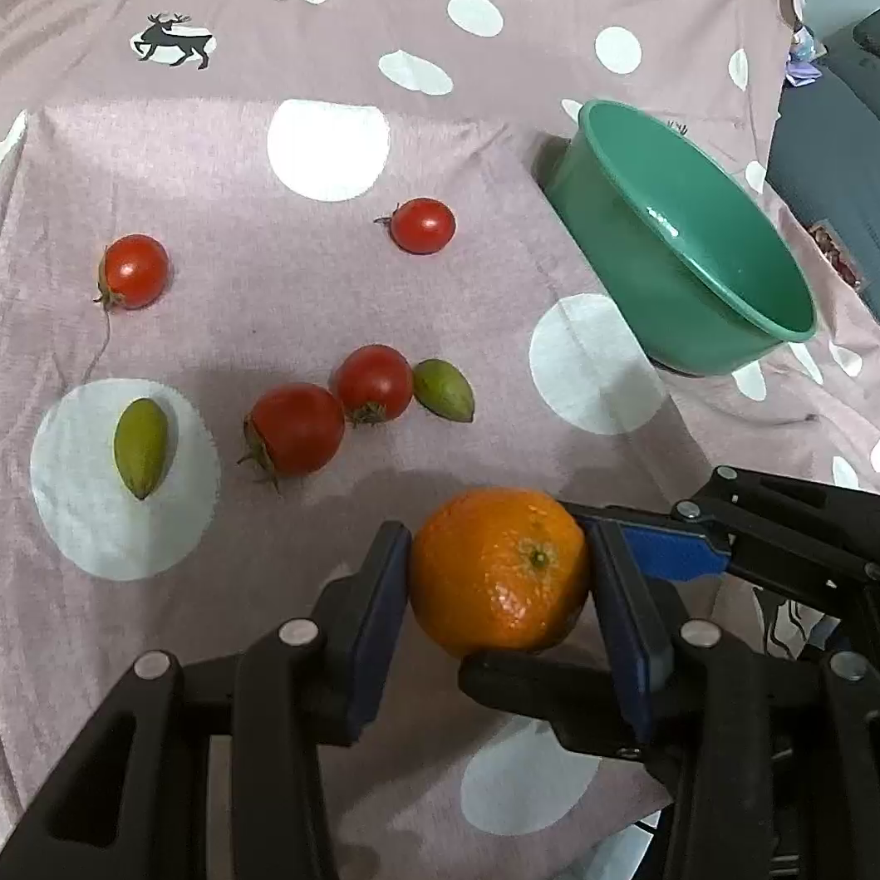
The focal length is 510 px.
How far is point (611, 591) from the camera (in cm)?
9.3
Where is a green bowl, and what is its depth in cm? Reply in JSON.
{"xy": [696, 268], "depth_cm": 22.1}
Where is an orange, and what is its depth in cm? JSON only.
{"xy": [498, 564], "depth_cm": 9.9}
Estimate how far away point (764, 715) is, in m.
0.056
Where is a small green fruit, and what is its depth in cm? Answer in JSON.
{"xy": [142, 425], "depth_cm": 12.6}
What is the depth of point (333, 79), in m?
0.289
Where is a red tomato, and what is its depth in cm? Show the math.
Location: (373, 385)
Endpoints: (357, 350), (393, 419)
Span in pixels = sqrt((393 - 357)^2 + (419 - 350)^2) = 78 px
Actual span ≈ 2.7 cm
Depth = focal length * actual span / span in pixels = 510 * 2.7 / 78 = 17.7 cm
